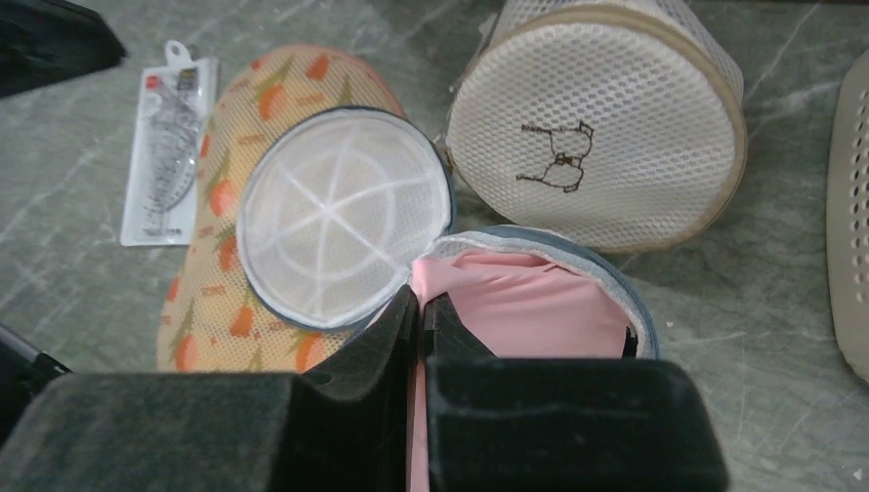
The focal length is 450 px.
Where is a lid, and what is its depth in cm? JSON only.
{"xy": [345, 210], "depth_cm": 29.3}
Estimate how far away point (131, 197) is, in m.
0.41
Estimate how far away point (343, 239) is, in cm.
29.0
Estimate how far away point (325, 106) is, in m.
0.33
